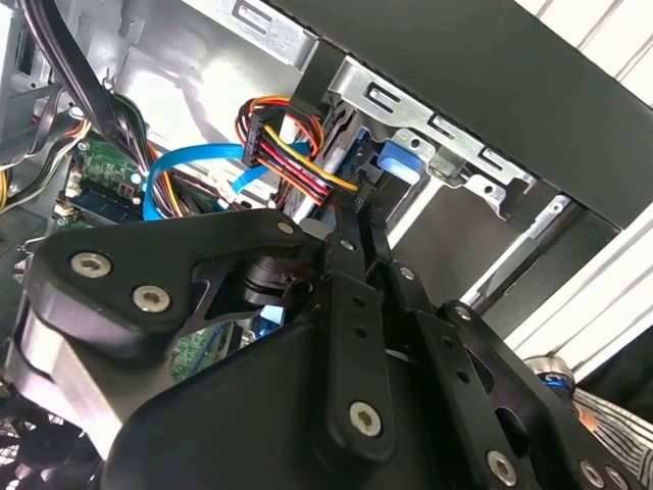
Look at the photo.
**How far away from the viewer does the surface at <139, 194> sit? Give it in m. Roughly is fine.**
0.31

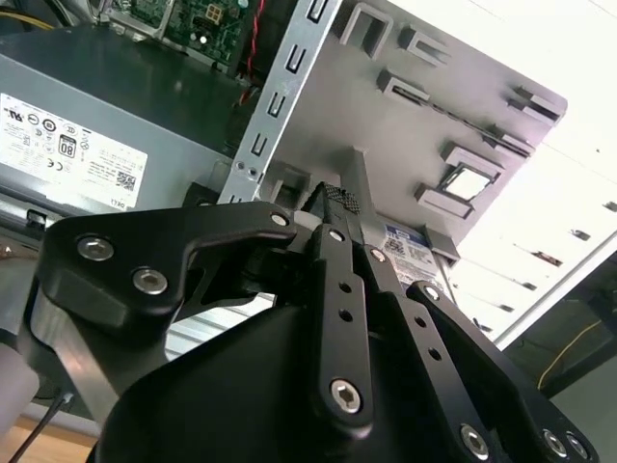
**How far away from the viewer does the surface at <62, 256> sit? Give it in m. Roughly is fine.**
0.07

